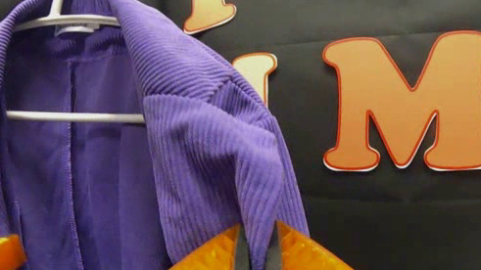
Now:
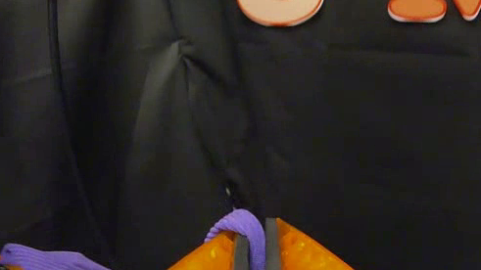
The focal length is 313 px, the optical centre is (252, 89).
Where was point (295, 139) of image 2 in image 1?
hidden
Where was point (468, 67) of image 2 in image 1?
[398, 210]
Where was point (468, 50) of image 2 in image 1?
[400, 195]
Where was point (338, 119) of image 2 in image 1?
hidden
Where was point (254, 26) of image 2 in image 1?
hidden
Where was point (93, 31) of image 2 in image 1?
hidden
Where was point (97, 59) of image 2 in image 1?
hidden
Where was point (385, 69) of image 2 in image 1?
[318, 212]
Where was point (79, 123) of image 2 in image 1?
hidden
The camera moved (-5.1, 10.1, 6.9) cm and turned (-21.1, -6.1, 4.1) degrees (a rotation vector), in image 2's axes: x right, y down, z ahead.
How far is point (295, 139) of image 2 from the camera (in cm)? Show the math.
In image 1: hidden, so can't triangulate
Depth by eye ~ 84.0 cm
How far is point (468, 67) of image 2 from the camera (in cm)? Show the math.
In image 1: (398, 210)
Lens distortion: too large to triangulate
Depth by eye ~ 52.2 cm
